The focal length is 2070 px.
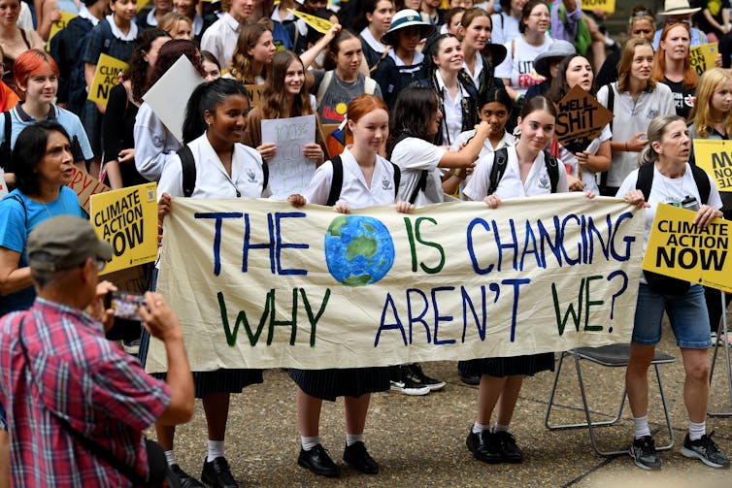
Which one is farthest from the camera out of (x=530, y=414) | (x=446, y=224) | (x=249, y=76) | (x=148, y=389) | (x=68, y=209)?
(x=249, y=76)

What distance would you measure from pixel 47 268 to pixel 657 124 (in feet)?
19.2

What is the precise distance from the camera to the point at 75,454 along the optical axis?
232 inches

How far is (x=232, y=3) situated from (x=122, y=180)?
3.48 metres

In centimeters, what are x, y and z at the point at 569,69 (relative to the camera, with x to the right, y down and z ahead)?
(150, -129, 1526)

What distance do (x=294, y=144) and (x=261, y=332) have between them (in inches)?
113

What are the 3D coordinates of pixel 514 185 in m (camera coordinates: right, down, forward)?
(0.79, -0.31, 11.03)

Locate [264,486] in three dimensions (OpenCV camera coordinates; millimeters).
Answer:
(-496, 1187, 10148)

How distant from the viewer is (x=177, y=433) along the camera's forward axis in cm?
1135

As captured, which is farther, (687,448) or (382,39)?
(382,39)

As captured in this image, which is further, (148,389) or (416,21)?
(416,21)

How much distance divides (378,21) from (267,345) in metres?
7.93

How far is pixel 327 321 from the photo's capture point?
1005 centimetres

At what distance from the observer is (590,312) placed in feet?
35.6

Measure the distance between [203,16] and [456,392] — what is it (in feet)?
23.1

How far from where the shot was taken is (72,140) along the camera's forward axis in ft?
39.9

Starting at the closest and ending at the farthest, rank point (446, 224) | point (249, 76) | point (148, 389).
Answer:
1. point (148, 389)
2. point (446, 224)
3. point (249, 76)

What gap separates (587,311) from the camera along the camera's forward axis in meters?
10.8

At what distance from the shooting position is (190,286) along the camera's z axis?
9.68 meters

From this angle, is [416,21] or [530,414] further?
[416,21]

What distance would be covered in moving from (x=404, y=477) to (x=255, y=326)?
1205 mm

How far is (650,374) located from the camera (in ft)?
46.4

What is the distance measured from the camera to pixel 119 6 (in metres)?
15.9
